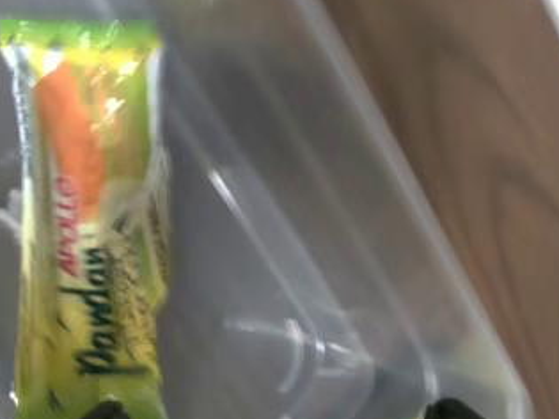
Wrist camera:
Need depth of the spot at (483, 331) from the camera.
31.1 cm
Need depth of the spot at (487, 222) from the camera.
31.6 cm
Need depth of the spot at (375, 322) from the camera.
27.4 cm
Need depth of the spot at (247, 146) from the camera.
24.4 cm
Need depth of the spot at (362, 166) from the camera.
27.6 cm
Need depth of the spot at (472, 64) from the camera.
31.2 cm
